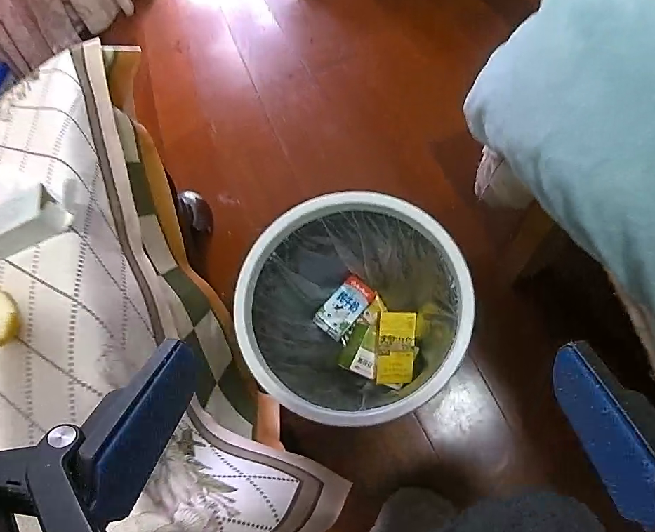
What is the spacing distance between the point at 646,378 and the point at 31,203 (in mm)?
842

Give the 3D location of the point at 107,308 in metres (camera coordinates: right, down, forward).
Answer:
(-0.184, 0.039, 0.327)

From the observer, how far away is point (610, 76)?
18.7cm

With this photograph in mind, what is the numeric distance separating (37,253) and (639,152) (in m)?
0.445

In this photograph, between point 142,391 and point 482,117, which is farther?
point 482,117

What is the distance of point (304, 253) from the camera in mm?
514

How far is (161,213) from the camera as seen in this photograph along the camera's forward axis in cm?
55.3

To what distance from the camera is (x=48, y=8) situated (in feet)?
3.028

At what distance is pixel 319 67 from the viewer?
87.1cm

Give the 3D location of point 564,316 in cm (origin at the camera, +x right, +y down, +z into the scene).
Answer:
(37.8, 9.0, 62.1)

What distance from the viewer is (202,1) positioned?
1.051 metres

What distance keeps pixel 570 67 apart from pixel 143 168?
1.655 ft

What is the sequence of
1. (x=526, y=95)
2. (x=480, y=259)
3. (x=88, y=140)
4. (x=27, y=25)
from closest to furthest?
(x=526, y=95) < (x=88, y=140) < (x=480, y=259) < (x=27, y=25)

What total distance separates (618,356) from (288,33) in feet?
3.201

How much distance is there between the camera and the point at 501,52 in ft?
0.877

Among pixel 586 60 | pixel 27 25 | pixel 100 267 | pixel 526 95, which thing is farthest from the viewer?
pixel 27 25

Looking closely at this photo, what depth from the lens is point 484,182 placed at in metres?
0.452

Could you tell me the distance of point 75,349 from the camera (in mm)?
284

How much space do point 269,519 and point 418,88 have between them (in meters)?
0.785

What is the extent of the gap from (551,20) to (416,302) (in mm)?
403

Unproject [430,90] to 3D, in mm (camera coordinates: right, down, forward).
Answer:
(203, -350, 797)

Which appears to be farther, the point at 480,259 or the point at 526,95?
the point at 480,259

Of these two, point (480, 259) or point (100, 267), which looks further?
point (480, 259)
